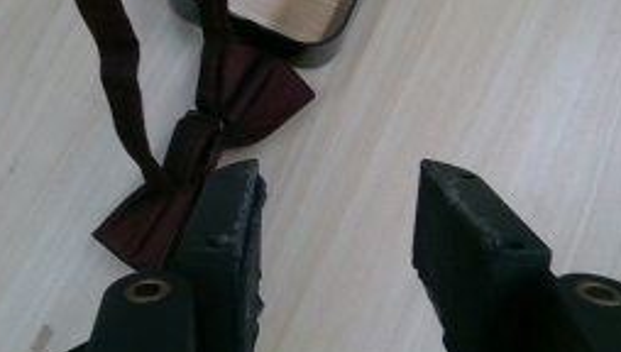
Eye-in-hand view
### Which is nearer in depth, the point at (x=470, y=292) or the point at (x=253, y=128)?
The point at (x=470, y=292) is closest.

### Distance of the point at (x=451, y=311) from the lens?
Maybe 88mm.

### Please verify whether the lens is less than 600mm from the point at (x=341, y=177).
Yes

